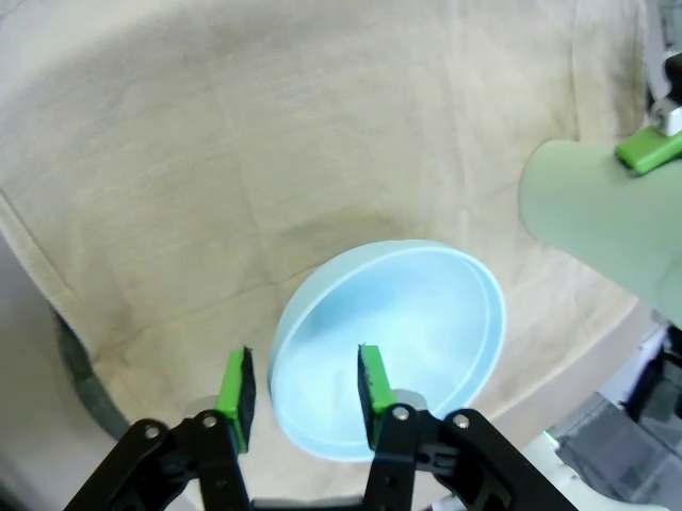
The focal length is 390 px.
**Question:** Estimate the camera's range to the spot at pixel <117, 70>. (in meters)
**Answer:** About 0.123 m

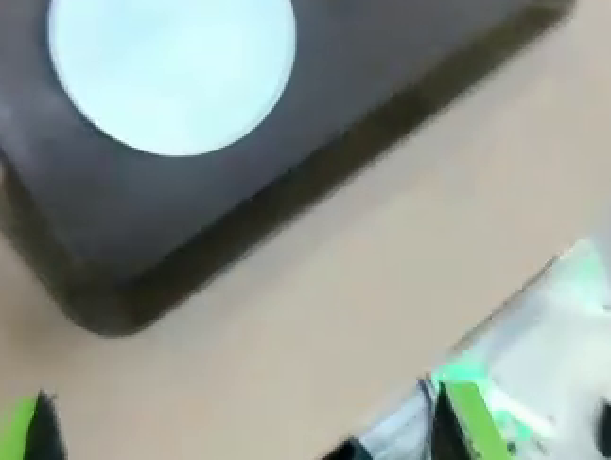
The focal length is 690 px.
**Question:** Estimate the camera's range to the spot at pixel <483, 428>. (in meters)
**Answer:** About 0.123 m

